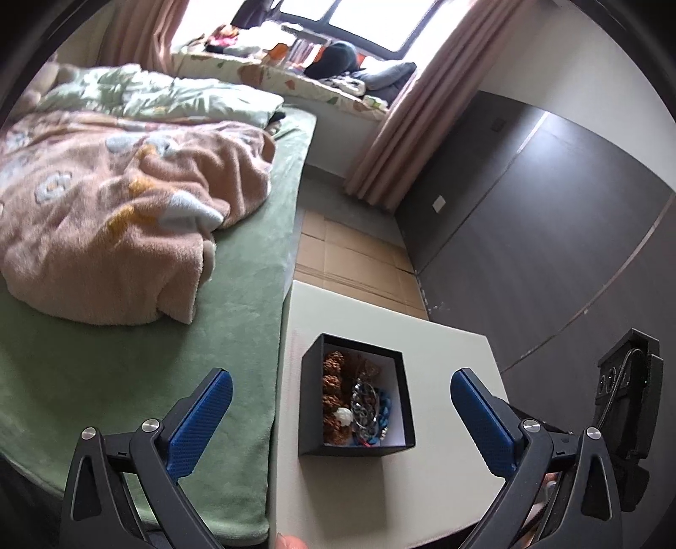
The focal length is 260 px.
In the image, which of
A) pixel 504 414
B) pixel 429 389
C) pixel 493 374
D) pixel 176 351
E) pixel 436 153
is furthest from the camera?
pixel 436 153

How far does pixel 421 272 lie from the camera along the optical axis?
1.41 metres

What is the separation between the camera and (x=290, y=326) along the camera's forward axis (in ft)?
1.05

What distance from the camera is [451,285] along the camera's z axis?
3.790 ft

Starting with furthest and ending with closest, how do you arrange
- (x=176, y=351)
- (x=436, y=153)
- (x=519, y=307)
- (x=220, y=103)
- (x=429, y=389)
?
(x=436, y=153)
(x=519, y=307)
(x=220, y=103)
(x=429, y=389)
(x=176, y=351)

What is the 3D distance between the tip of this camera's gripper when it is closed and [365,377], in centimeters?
16.8

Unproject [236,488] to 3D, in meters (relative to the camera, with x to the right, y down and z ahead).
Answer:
(-0.094, 0.177, 0.174)

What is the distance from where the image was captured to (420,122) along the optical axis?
4.172ft

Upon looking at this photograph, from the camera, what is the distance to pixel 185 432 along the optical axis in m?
0.07

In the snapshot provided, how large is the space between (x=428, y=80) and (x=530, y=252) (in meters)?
1.14

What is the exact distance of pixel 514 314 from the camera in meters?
0.79

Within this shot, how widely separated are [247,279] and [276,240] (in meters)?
0.11

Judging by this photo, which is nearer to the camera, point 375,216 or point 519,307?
point 519,307

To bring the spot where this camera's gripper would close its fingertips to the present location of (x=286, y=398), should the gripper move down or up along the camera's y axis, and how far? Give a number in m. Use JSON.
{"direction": "down", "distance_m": 0.077}

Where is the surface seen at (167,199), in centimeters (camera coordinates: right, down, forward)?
(-18.9, -10.3, 22.6)

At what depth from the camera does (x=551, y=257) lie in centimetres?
68.1

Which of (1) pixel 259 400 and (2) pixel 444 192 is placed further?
(2) pixel 444 192

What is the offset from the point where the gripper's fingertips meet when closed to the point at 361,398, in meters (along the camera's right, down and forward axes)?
(0.023, 0.078, 0.134)

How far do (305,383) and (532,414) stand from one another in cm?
78.8

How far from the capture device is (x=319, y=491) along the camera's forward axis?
201 millimetres

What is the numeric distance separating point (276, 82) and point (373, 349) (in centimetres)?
167.8

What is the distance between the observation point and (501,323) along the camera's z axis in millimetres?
841

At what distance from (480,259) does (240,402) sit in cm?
109.6

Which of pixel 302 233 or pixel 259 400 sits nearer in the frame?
pixel 259 400

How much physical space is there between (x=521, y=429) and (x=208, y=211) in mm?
362

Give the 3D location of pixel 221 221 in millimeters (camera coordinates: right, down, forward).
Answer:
(-167, -101, 329)

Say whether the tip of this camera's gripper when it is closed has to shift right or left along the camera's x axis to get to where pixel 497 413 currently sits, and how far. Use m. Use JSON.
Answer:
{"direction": "right", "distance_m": 0.056}
